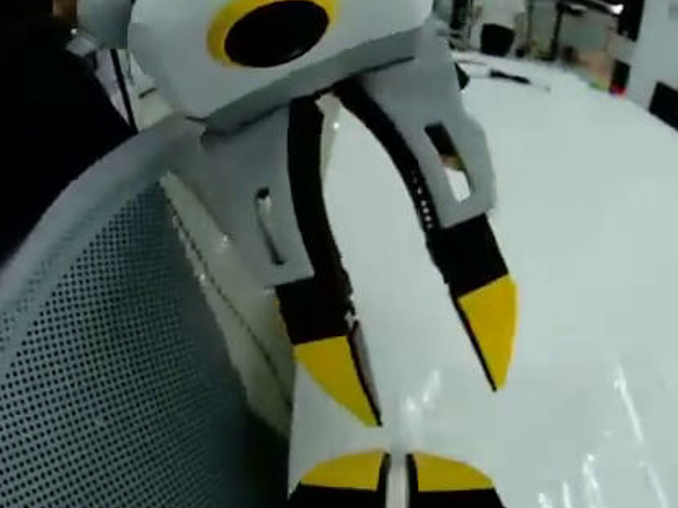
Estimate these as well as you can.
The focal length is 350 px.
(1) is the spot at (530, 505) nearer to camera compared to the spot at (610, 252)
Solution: yes
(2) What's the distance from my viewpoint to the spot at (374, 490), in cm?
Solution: 7.2 cm
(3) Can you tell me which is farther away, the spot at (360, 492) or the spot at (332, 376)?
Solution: the spot at (332, 376)
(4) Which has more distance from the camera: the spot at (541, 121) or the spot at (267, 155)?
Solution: the spot at (541, 121)
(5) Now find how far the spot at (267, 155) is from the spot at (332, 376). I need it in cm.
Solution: 8.8 cm
